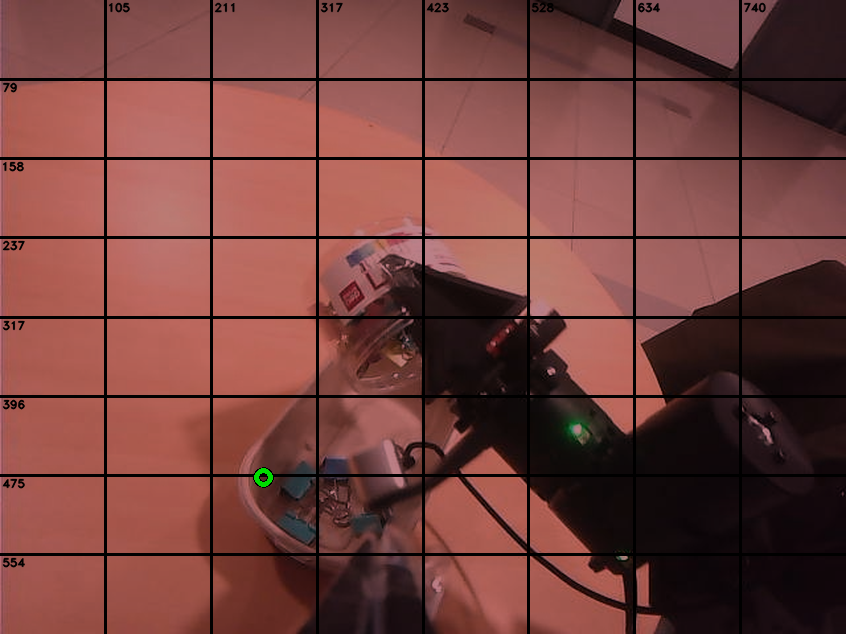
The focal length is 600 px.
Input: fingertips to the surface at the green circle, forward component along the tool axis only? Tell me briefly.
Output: Roughly 228 mm.
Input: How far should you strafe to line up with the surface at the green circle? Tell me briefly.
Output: My estimate is 104 mm left.
